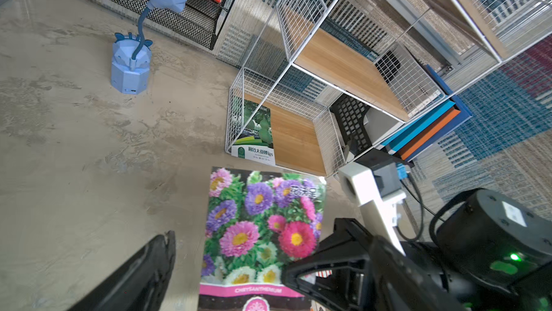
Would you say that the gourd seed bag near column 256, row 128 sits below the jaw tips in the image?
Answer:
no
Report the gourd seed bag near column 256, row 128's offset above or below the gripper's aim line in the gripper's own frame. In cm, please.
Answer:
down: 14.9 cm
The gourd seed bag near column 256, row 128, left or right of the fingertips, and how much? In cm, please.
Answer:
left: 3.6 cm
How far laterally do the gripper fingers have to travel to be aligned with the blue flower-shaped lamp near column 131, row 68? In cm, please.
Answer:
left: 25.0 cm
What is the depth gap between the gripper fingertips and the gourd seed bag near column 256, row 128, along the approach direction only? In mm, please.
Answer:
about 408 mm
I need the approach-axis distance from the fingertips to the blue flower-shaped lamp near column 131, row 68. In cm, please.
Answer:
about 31.4 cm
